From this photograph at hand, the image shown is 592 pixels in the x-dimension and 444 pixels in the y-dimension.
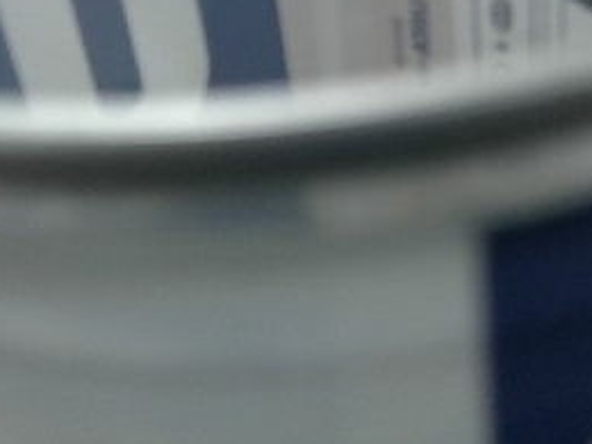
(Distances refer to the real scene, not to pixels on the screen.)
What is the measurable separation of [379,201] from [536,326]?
2.0 cm

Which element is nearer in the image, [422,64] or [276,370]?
[276,370]

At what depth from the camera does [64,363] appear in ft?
0.282

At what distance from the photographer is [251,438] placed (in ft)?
0.286

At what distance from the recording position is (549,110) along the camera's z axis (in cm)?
8.3

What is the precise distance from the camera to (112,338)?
0.273ft

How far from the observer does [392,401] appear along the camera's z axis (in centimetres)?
8.8

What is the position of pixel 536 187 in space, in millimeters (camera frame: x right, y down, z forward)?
(19, -3, 85)

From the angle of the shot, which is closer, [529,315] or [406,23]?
[529,315]

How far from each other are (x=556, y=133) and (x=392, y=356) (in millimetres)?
22

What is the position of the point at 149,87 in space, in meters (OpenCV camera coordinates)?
(-0.022, -0.020, 0.155)

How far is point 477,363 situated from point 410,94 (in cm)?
2.5

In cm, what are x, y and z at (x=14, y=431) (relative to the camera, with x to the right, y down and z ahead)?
(-2.4, 1.8, 9.4)

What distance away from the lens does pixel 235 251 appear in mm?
80

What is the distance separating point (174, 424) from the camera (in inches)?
3.44

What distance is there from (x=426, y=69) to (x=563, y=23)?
23 millimetres

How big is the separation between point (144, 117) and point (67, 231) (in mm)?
11

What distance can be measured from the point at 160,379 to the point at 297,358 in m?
0.011

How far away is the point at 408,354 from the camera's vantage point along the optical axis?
0.086 metres

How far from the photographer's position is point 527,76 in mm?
83

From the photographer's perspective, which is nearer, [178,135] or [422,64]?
[178,135]
